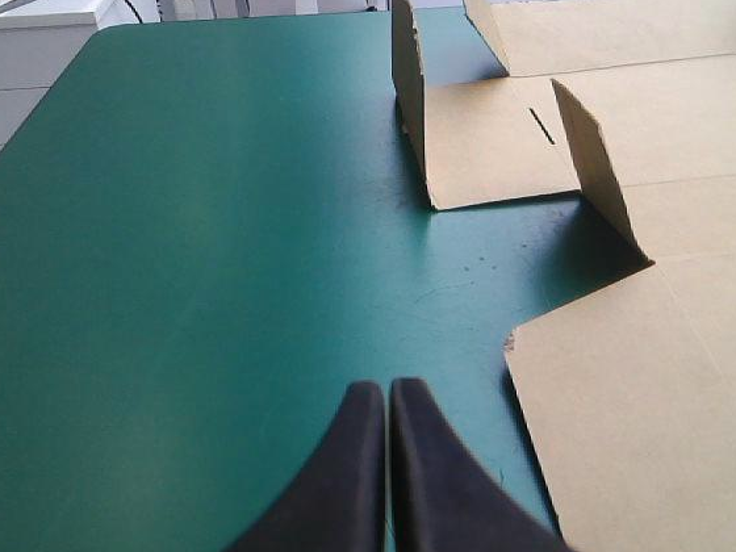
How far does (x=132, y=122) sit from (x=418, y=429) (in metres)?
0.53

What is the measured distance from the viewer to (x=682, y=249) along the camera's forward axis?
396mm

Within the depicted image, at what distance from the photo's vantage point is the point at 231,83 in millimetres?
602

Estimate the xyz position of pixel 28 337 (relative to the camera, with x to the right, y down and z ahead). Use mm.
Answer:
(-191, 34, 374)

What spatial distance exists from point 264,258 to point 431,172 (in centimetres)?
14.3

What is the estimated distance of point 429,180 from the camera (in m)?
0.46

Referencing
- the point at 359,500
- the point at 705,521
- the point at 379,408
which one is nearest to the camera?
the point at 359,500

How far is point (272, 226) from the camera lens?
438 mm

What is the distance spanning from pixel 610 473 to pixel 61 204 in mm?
397

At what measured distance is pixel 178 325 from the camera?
1.226ft

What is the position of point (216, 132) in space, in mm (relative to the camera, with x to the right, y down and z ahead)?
(-125, -119, 537)

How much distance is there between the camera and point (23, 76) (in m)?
1.34

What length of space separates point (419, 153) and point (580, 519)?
27.9 cm

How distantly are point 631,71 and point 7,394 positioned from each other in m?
0.54

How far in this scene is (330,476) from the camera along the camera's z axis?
84mm

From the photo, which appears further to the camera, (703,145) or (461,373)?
(703,145)

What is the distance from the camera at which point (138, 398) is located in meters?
0.34

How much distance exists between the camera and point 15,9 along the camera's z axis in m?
1.27

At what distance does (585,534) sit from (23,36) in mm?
1394

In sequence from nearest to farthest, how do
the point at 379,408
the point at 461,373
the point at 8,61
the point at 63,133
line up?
1. the point at 379,408
2. the point at 461,373
3. the point at 63,133
4. the point at 8,61

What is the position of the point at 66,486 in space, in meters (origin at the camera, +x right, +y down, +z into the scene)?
(-0.136, 0.095, 0.302)

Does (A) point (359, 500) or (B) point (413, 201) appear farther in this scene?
(B) point (413, 201)

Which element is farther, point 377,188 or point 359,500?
point 377,188
